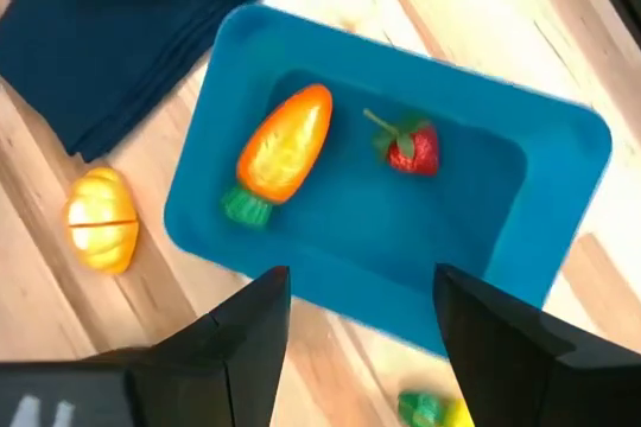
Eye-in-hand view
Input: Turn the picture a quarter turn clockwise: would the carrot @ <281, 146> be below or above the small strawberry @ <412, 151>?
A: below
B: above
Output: B
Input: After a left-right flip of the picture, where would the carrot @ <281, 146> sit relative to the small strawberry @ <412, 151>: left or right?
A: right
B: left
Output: A
